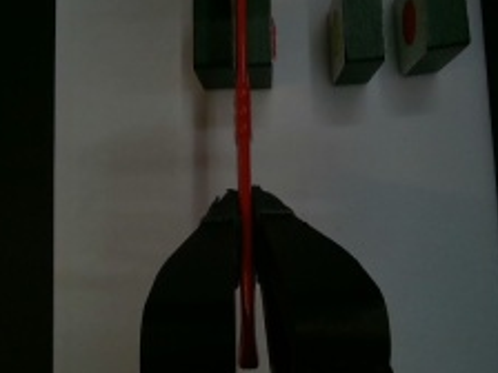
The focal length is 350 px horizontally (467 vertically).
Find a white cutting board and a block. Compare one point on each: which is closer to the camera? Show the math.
White cutting board: at (394, 169), depth ≈ 20.4 cm
Block: at (430, 7), depth ≈ 17.4 cm
Compare the depths: 17.4 < 20.4
Closer to the camera: block
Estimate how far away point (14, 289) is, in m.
0.234
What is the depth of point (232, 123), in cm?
21.9
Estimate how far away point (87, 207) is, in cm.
23.0
